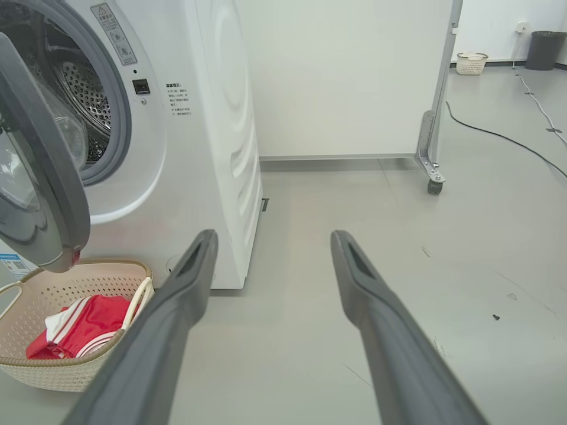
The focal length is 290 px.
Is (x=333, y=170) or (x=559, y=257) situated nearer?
(x=559, y=257)

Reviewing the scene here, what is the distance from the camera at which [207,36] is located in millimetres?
449

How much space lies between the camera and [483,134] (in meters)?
1.37

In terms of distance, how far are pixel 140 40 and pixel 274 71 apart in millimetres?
651

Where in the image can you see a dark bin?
(546,51)

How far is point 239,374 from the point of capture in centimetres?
50.5

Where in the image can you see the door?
[32,177]

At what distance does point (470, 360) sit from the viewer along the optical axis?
1.643 ft

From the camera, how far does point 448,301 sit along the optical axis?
61.4 centimetres

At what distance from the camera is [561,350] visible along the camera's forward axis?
501mm

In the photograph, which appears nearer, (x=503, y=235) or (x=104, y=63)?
(x=104, y=63)

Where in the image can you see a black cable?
[511,140]

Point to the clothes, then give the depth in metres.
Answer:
[89,322], 0.477 metres

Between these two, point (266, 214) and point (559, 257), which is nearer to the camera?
point (559, 257)

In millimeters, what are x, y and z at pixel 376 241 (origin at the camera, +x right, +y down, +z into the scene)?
(248, 78, 797)

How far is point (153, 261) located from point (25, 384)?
0.32m

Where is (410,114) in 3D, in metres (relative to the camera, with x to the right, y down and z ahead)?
(0.412, -0.317, 1.000)

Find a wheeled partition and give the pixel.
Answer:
(346, 77)

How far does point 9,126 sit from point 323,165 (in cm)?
107.0

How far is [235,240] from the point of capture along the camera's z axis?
59.7 cm

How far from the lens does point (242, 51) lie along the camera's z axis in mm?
758

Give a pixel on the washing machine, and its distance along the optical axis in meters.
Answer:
(204,147), 0.457 meters

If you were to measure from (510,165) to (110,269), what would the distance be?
4.327ft
